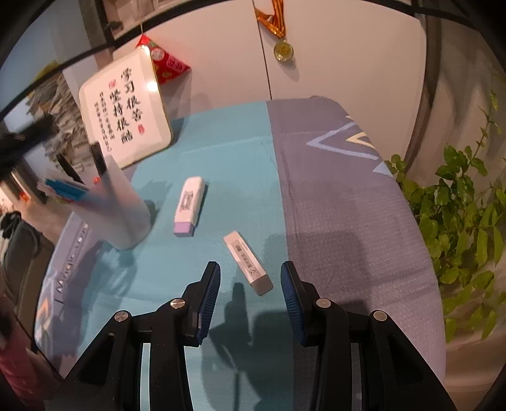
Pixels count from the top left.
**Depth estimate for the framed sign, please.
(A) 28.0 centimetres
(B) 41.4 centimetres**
(A) 28.0 centimetres

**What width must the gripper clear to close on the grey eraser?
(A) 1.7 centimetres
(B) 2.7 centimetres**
(A) 1.7 centimetres

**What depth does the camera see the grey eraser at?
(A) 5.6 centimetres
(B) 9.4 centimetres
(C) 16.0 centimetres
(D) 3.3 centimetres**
(C) 16.0 centimetres

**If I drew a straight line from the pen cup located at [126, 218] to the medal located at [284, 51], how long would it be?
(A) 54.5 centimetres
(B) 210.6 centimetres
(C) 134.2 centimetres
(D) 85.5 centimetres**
(A) 54.5 centimetres

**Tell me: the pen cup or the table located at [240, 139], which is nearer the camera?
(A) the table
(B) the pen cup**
(B) the pen cup

